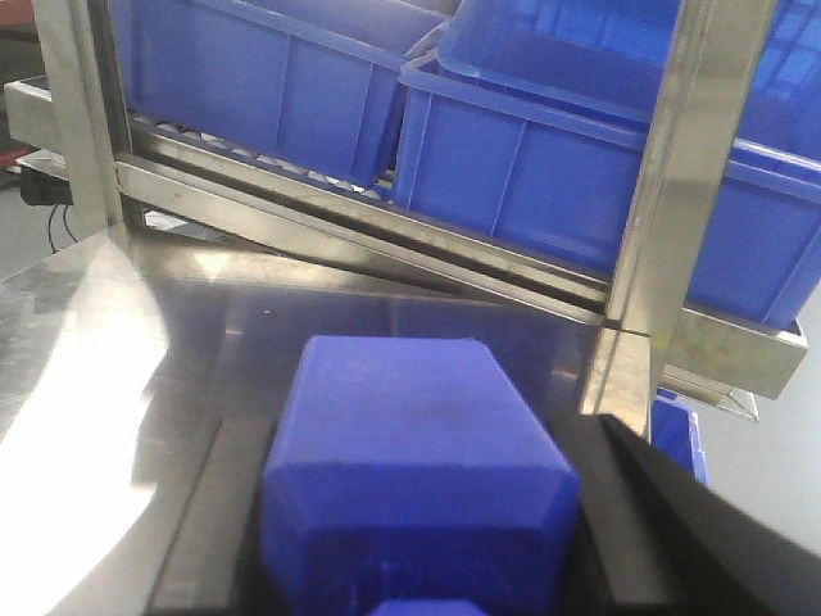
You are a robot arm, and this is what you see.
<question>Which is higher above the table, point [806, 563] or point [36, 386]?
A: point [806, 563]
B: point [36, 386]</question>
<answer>A</answer>
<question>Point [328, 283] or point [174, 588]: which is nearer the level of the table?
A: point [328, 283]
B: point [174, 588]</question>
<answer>A</answer>
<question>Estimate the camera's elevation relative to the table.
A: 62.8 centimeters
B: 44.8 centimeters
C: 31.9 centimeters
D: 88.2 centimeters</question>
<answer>C</answer>
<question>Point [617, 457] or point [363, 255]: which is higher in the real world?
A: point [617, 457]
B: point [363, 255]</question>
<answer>A</answer>
